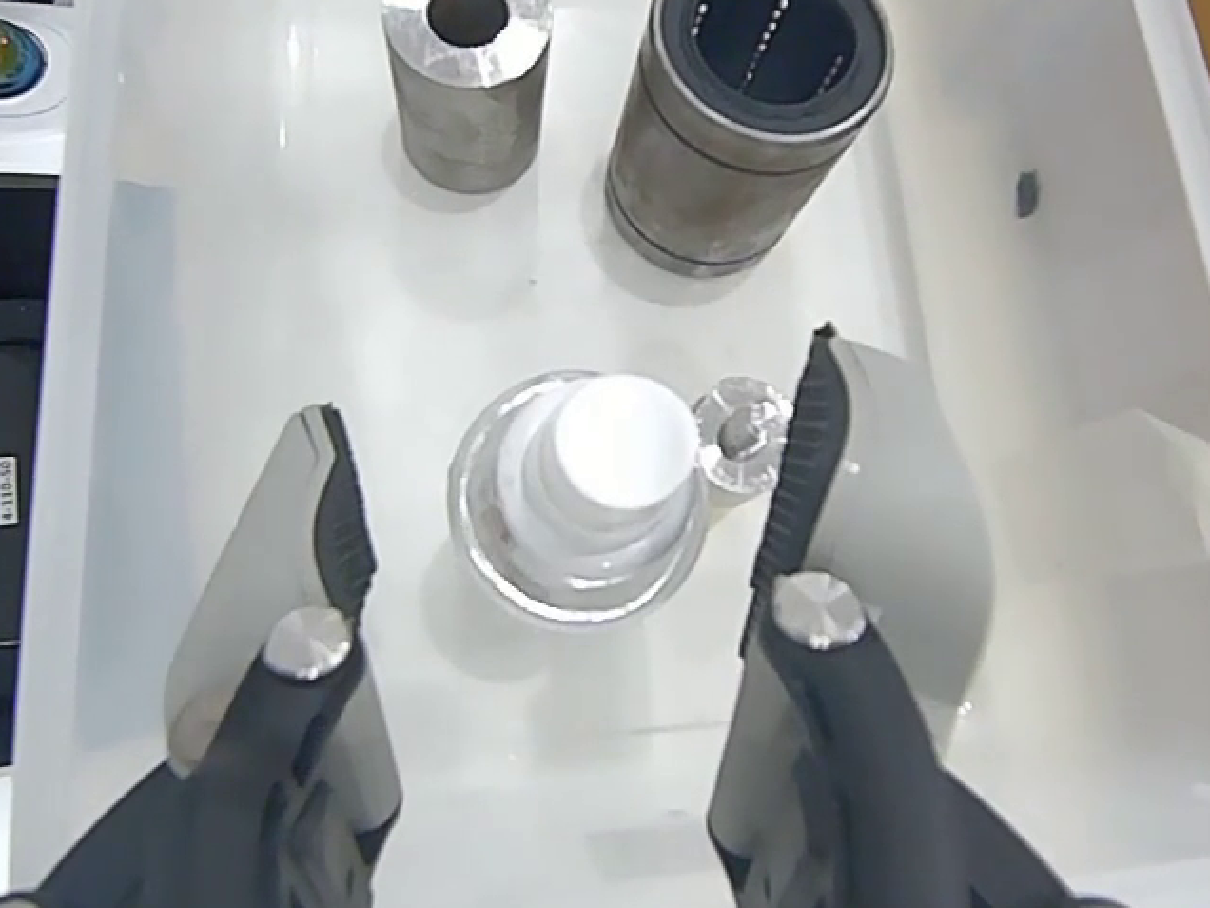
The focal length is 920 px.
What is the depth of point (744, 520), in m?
0.235
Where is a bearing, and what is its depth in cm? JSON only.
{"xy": [744, 111], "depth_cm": 17.9}
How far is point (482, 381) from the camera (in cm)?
23.7
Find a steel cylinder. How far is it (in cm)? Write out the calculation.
Pixel: (461, 84)
Opposite edges: (390, 69), (546, 69)
Span in pixels = 546 - 390 = 156 px
Actual span ≈ 3.5 cm
Depth = focal length × actual span / span in pixels = 920 × 3.5 / 156 = 20.6 cm
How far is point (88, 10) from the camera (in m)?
0.145
